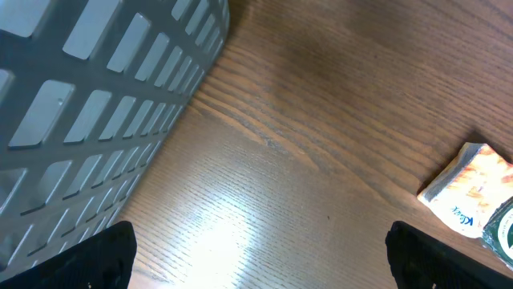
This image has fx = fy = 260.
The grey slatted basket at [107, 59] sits 10 centimeters from the gripper's fingertips.
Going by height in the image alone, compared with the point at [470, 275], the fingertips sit higher.
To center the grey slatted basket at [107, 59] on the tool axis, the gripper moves 7 centimeters to the left and 6 centimeters up.
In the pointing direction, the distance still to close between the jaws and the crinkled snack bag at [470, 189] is 12 centimeters.
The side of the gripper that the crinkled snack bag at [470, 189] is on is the right.
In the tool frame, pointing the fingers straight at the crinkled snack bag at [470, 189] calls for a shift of 19 centimeters to the right and 6 centimeters down.
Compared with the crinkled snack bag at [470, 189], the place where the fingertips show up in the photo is lower.
